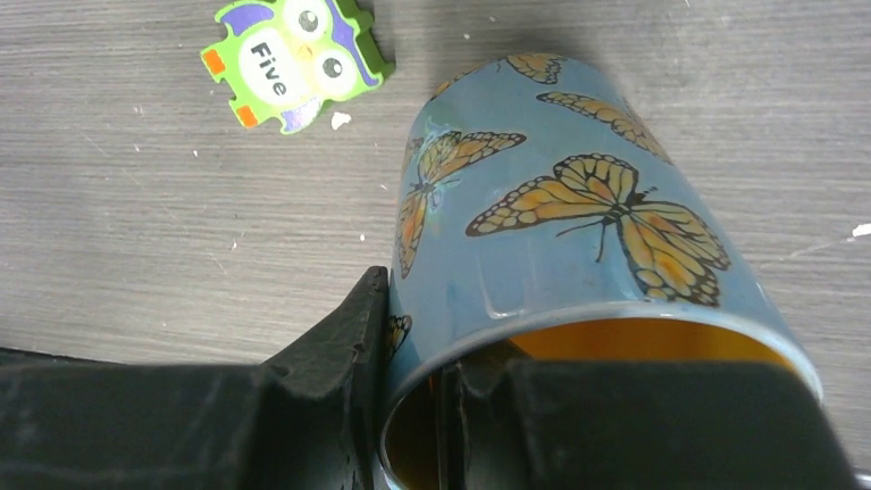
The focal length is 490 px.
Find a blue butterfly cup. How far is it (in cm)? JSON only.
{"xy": [579, 206], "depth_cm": 8.9}
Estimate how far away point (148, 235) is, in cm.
28.8
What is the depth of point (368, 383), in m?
0.078
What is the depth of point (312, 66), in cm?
19.4
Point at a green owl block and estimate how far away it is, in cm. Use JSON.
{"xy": [284, 47], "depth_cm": 19.2}
